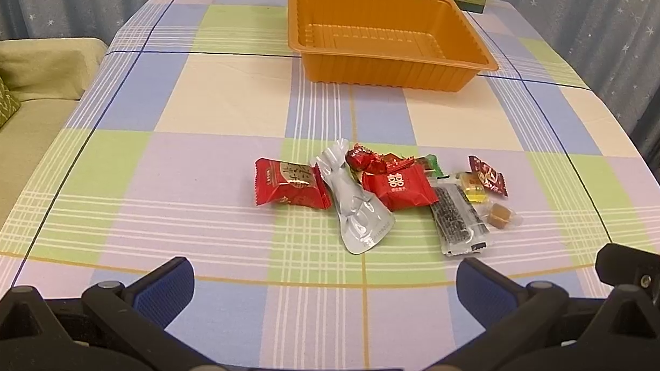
Operator: 3 in wide hole, the red snack at column 289, row 183 pass or not
Return a boolean.
Robot: True
Operator: Estimate depth: the white snack at column 364, row 217. A rough figure will do.
Robot: About 13 in.
Operator: Identify the one closer to the camera: the red snack at column 289, row 183 or the orange plastic basket at column 361, row 35.
Robot: The red snack.
